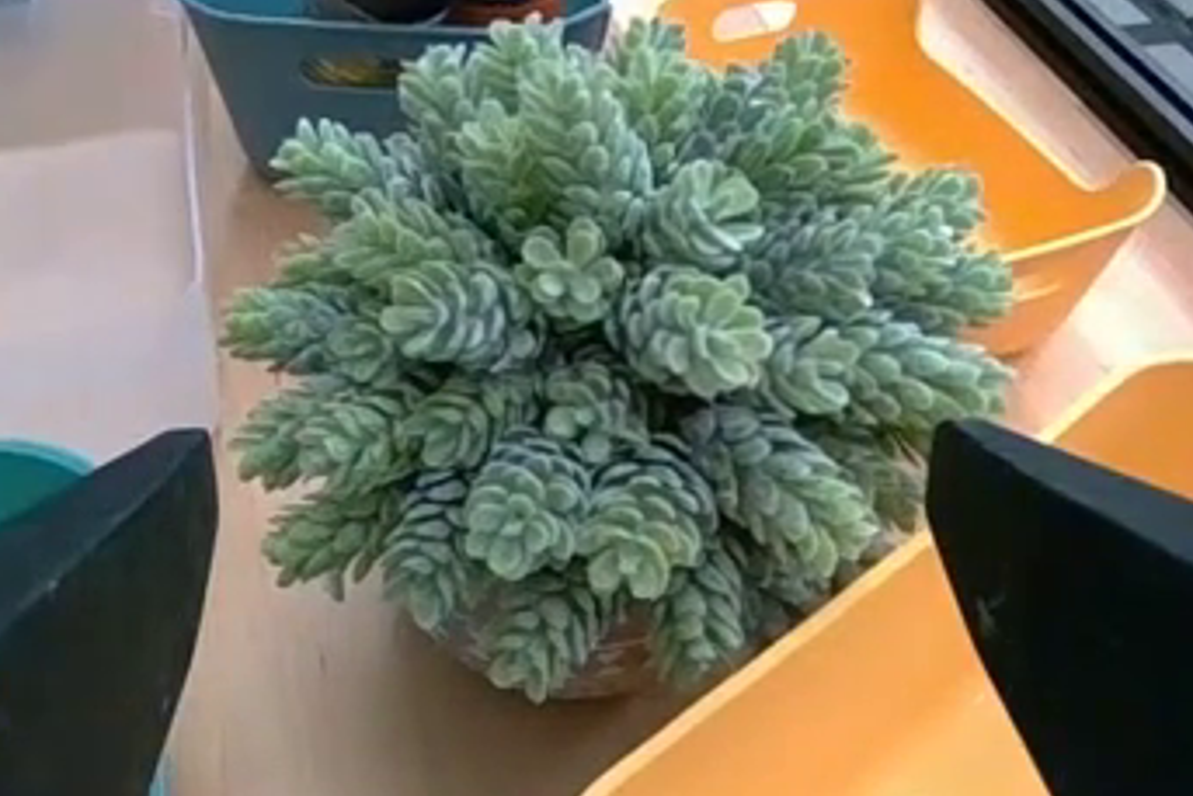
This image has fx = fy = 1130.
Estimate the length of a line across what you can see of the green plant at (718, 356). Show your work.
Real size: about 13.6 cm
Endpoints: (270, 368), (982, 349)
Size in pixels = sqrt((982 - 270)^2 + (368 - 349)^2) = 712 px
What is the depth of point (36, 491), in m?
0.23
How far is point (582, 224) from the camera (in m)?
0.19
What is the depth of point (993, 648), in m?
0.10
